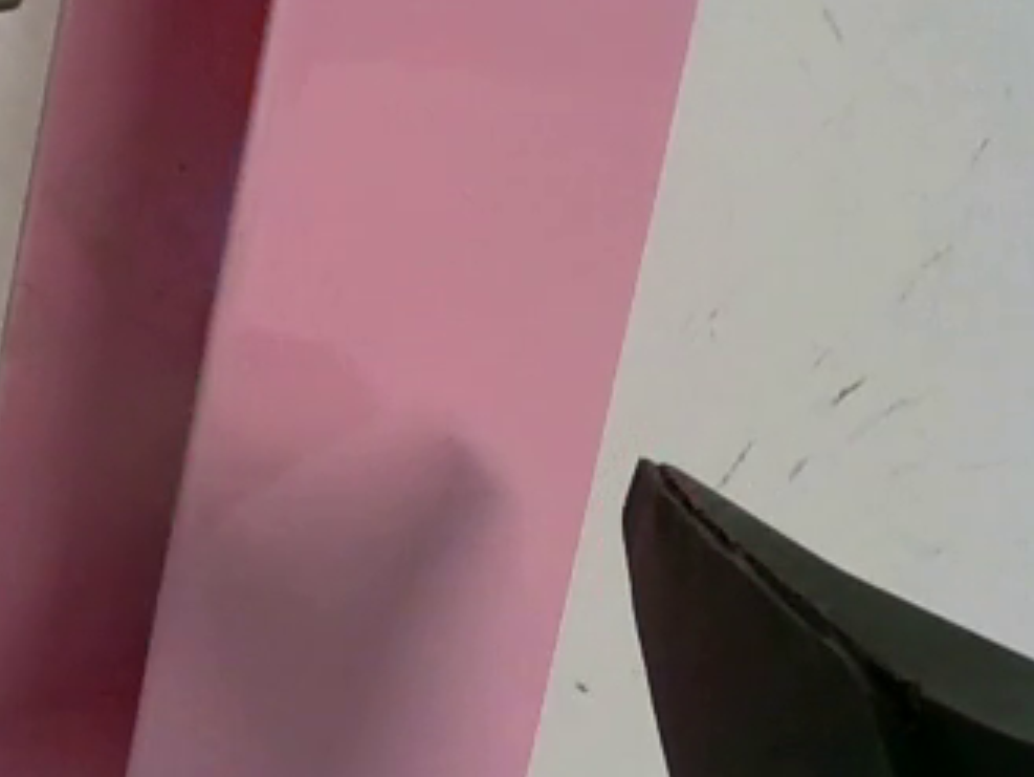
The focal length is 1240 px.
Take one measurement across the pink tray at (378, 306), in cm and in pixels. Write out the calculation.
Actual size ≈ 9.9 cm
Edge pixels: (12, 301), (605, 412)
Size in the image = √((605 - 12)² + (412 - 301)²) = 603 px
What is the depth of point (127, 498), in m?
0.22
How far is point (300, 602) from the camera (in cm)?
16.2
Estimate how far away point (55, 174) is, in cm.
20.5
